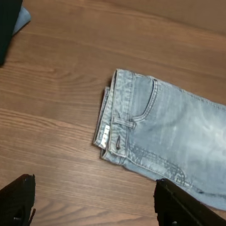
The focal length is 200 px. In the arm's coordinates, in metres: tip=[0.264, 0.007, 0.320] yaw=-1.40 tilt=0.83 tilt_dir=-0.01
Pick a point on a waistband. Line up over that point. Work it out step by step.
Waistband: at (112, 119)
Going straight down, the gripper lands at: (63, 187)
Gap right in the picture ~ 0.093 m
Gap up in the picture ~ 0.137 m
Picture right, in the arm's axes = (cos(yaw), sin(yaw)) = (cos(-1.40), sin(-1.40)) = (0.170, -0.985)
Picture up, in the arm's axes = (-sin(yaw), cos(yaw)) = (0.985, 0.170)
Move = gap right * picture right + gap up * picture up = 0.093 * (0.170, -0.985) + 0.137 * (0.985, 0.170) = (0.151, -0.068) m
Target = tip + move = (0.264, 0.007) + (0.151, -0.068) = (0.415, -0.061) m
Distance to move = sqrt(0.151**2 + (-0.068)**2) = 0.166 m
Lined up before the move (within 0.02 m)? 0.166 >= 0.02, so no
